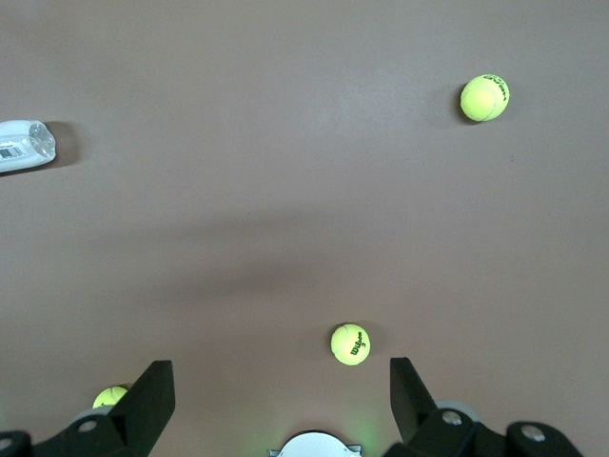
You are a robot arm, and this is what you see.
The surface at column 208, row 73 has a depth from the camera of 59.3 cm.
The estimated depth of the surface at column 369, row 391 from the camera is 70.6 cm.
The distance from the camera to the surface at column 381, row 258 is 65.0 cm.
